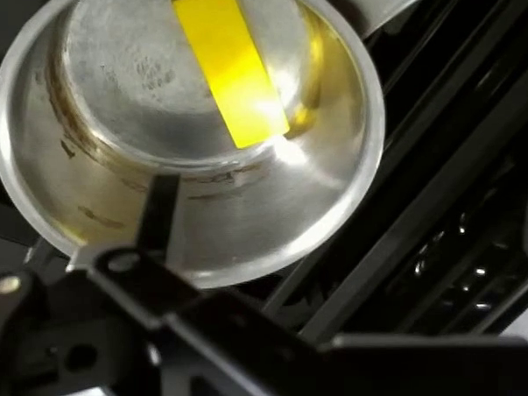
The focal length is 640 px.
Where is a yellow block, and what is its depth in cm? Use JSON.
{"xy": [207, 5], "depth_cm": 27.8}
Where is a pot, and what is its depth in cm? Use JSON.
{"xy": [116, 115], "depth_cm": 32.8}
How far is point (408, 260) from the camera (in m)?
0.426
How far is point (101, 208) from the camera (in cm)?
30.0
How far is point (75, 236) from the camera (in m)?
0.277
